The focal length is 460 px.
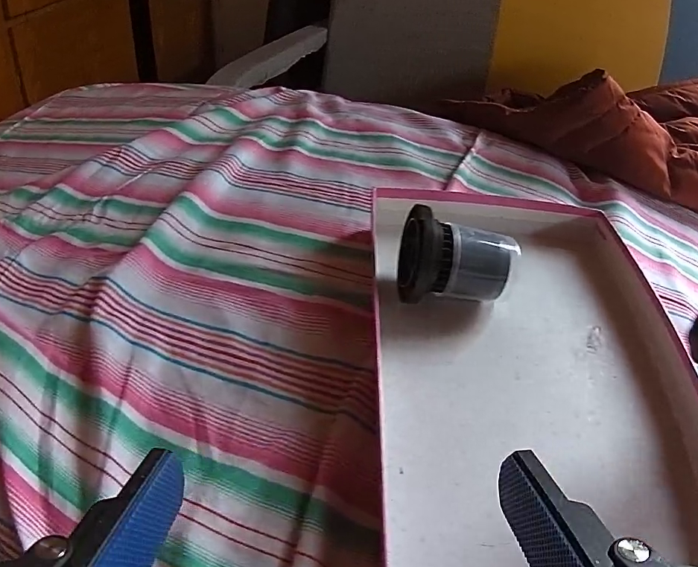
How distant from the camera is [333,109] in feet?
1.640

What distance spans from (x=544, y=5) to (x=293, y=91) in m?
0.639

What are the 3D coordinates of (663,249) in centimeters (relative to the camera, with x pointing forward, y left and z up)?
(34.8, -28.8, 3.8)

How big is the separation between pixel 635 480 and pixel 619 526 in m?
0.029

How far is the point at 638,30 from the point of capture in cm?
72.1

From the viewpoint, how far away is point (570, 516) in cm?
7.6

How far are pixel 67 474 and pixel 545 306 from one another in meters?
0.294

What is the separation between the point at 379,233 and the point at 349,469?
6.98 inches

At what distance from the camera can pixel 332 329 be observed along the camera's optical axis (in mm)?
262

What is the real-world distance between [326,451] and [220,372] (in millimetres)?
75

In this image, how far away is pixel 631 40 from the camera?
0.738m

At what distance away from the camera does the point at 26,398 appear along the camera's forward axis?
0.657 feet

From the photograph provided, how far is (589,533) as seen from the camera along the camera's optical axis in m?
0.070

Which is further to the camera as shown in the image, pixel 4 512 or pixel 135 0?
pixel 135 0

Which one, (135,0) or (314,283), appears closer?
(314,283)

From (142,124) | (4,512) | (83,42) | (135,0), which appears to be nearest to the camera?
(4,512)

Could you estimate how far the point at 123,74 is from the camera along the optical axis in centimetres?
97.2

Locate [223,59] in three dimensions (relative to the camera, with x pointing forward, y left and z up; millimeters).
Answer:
(1325, 401, 736)

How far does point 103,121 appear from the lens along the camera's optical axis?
0.513m

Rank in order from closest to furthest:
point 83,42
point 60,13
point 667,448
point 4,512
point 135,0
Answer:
point 4,512
point 667,448
point 60,13
point 83,42
point 135,0

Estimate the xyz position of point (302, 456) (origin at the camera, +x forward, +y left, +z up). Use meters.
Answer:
(0.200, 0.021, -0.080)

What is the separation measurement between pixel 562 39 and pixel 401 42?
1.154ft
